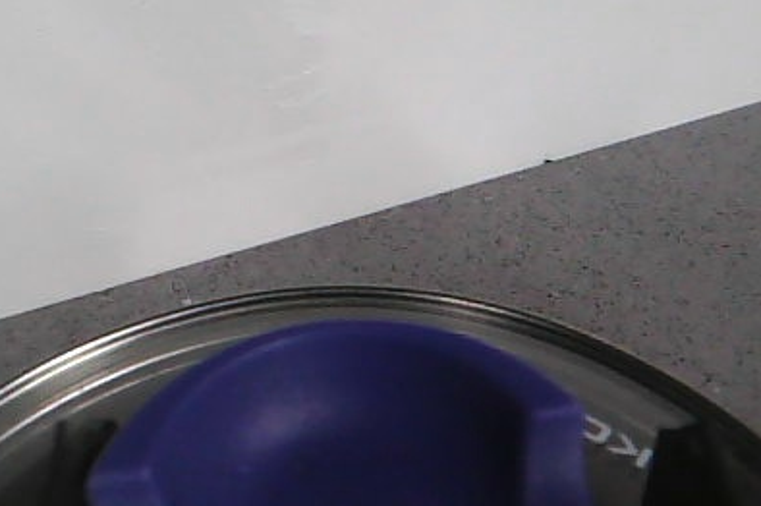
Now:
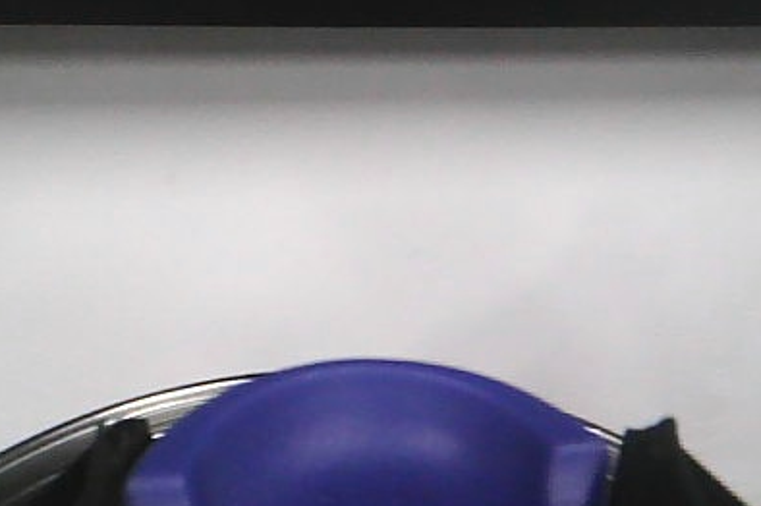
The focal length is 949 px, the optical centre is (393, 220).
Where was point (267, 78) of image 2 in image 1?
out of view
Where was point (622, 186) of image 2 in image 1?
out of view
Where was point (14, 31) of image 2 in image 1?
out of view
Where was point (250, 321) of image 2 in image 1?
out of view
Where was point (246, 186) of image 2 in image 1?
out of view
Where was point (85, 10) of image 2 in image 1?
out of view
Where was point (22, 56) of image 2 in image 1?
out of view
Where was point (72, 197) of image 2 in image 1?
out of view
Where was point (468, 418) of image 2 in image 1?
moved
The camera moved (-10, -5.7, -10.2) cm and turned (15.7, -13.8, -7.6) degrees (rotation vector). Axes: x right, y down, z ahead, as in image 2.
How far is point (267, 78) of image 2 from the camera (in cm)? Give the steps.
Match in image 1: out of view, so can't triangulate
Depth by eye ≈ 36.6 cm
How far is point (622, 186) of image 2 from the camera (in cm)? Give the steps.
Match in image 1: out of view, so can't triangulate
Depth by eye ≈ 41.9 cm
